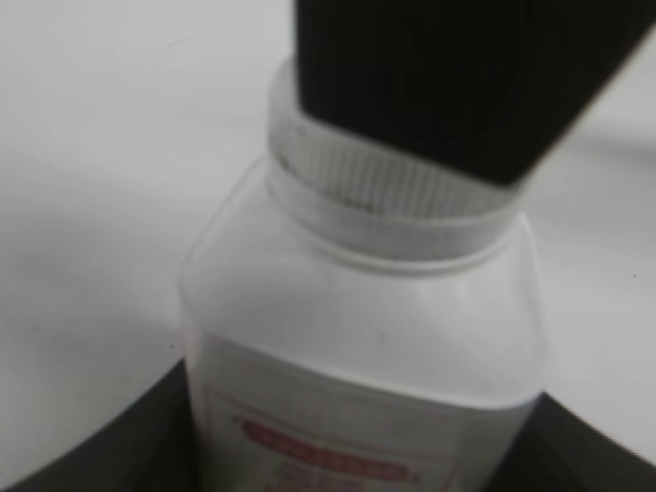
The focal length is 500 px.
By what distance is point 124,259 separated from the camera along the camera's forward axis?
0.532ft

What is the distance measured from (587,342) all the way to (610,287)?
0.028 metres

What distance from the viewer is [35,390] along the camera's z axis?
0.424 ft

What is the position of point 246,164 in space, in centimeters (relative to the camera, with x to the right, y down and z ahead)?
(-3.3, -2.6, 20.2)

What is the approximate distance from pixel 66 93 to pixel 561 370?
0.224 m

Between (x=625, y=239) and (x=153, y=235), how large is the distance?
0.566ft

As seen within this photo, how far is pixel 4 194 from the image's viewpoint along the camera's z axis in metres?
0.178

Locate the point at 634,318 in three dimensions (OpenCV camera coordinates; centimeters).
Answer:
(9.9, 2.9, 16.4)

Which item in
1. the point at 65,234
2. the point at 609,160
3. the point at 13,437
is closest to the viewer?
the point at 13,437

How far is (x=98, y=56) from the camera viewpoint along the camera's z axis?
25.2cm

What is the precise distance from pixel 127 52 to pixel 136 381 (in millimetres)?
187

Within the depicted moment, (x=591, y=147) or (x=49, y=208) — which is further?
(x=591, y=147)

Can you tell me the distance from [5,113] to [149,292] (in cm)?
12.0

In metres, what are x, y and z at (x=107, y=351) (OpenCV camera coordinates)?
(-0.060, 0.033, 0.139)

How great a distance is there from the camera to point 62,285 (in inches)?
6.02

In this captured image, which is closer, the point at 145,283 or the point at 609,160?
the point at 145,283

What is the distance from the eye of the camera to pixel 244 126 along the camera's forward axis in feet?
0.727

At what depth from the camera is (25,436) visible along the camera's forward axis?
121mm

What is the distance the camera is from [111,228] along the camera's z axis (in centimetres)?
17.2

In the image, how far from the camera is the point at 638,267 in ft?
0.595

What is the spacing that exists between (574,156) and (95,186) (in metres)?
0.202

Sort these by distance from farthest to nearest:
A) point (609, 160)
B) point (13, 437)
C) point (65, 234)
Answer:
point (609, 160) > point (65, 234) > point (13, 437)
